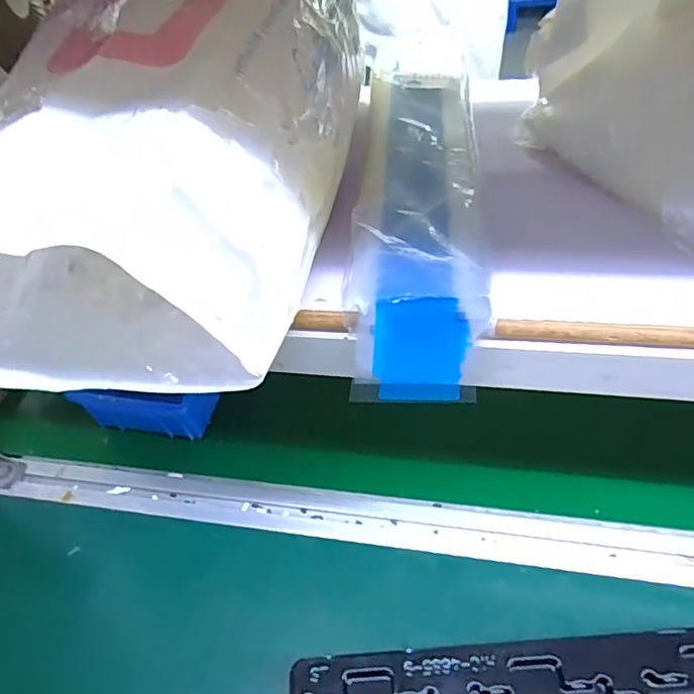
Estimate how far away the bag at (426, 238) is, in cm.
38.9
